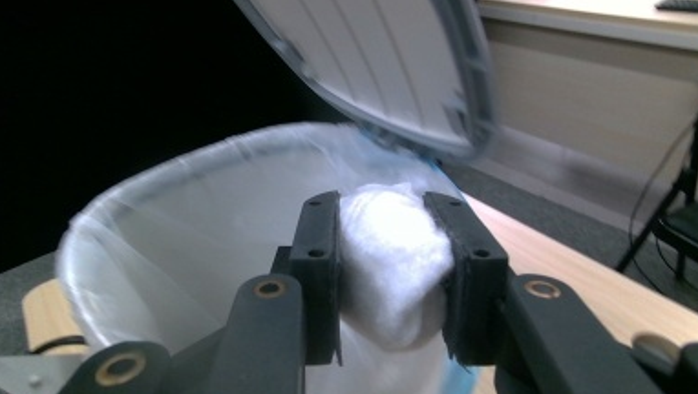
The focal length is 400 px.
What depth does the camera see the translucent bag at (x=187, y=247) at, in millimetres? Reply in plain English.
The camera is 304mm from the translucent bag at (x=187, y=247).

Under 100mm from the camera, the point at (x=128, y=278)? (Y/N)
N

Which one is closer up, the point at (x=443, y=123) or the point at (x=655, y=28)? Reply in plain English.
The point at (x=443, y=123) is the nearer one.

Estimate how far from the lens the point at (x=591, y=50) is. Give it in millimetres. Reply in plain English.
About 1411mm from the camera.

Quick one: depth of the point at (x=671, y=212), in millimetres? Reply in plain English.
The point at (x=671, y=212) sits about 963mm away.

